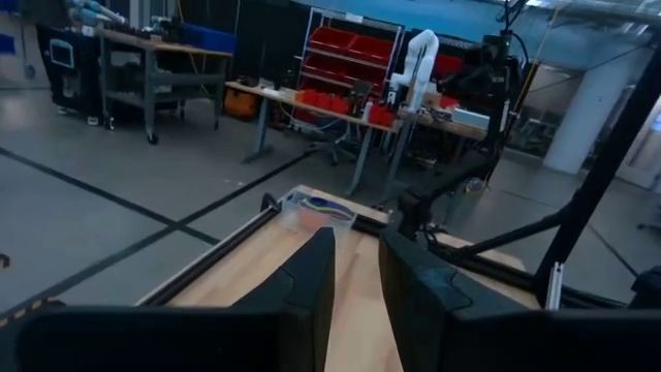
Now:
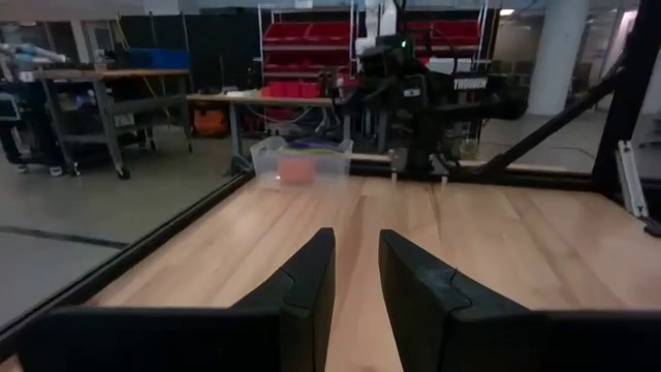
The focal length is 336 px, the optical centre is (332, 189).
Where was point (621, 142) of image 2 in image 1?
[557, 262]
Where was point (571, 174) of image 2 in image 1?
[519, 273]
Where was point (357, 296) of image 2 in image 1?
[333, 340]
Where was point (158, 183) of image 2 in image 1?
[182, 155]
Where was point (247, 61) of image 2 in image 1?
[288, 58]
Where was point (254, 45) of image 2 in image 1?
[298, 43]
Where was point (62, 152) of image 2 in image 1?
[102, 105]
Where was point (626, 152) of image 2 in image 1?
[559, 271]
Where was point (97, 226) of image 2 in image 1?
[122, 186]
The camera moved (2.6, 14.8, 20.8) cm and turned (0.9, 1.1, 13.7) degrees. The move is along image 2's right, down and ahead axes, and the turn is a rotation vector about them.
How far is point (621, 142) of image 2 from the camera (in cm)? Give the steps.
Same point in image 1: (557, 262)
Lens distortion: small
Corrected for the turn = (557, 262) rotated by (-0.9, -1.1, -13.7) degrees = (560, 212)
Parallax in y = 212 - 142 = 70 px
Pixels from centre = 212 - 189 = 23 px
Depth = (focal length * move down - pixels from centre * move ahead) / parallax = (336 * 14.8 - 23 * 20.8) / 70 = (4972.8 - 478.4) / 70 = 4494.4 / 70 = 64.2 cm
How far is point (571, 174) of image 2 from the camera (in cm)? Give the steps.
Same point in image 1: (519, 273)
Lens distortion: small
Corrected for the turn = (519, 273) rotated by (-0.9, -1.1, -13.7) degrees = (526, 232)
Parallax in y = 232 - 174 = 58 px
Pixels from centre = 232 - 189 = 43 px
Depth = (focal length * move down - pixels from centre * move ahead) / parallax = (336 * 14.8 - 43 * 20.8) / 58 = (4972.8 - 894.4) / 58 = 4078.4 / 58 = 70.3 cm
